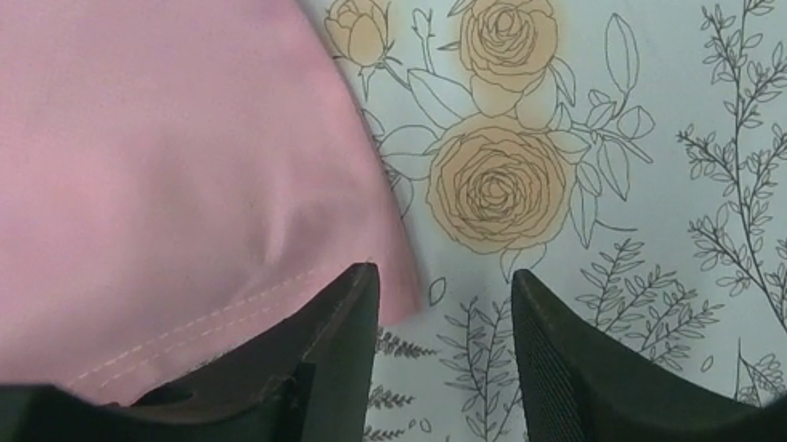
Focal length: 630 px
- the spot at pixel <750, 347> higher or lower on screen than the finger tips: Lower
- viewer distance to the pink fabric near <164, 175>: 0.175 m
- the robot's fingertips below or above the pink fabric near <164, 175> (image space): Below
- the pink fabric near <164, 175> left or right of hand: Left
